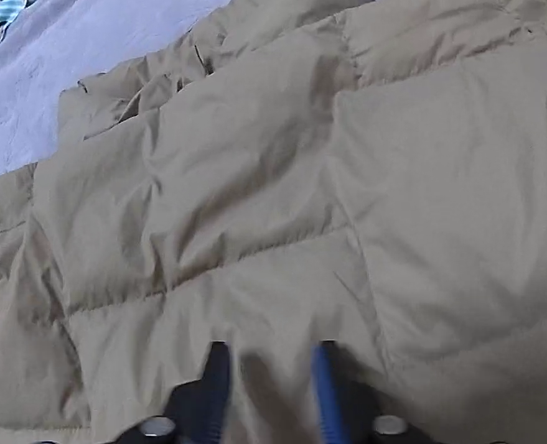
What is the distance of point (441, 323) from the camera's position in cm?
11.8

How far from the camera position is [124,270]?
0.167 metres

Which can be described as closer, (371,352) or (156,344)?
(371,352)

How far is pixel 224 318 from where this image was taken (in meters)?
0.145

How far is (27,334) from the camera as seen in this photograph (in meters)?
0.170

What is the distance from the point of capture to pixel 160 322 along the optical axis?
0.154 metres

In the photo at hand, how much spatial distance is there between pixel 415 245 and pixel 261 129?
8.2 cm

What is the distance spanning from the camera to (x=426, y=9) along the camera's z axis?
165 millimetres

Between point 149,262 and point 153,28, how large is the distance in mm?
261

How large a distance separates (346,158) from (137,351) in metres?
0.120

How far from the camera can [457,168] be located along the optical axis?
128 mm

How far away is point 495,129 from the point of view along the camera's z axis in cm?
12.5

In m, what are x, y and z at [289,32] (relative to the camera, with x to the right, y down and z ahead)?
(0.008, -0.097, 0.180)

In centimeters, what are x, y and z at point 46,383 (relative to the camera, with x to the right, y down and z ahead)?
(-11.9, 8.2, 16.2)

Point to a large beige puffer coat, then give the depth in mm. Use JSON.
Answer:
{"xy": [343, 181], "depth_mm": 149}

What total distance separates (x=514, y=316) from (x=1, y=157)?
1.626ft

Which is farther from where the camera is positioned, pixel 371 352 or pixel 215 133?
pixel 215 133

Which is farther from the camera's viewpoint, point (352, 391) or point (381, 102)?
point (381, 102)
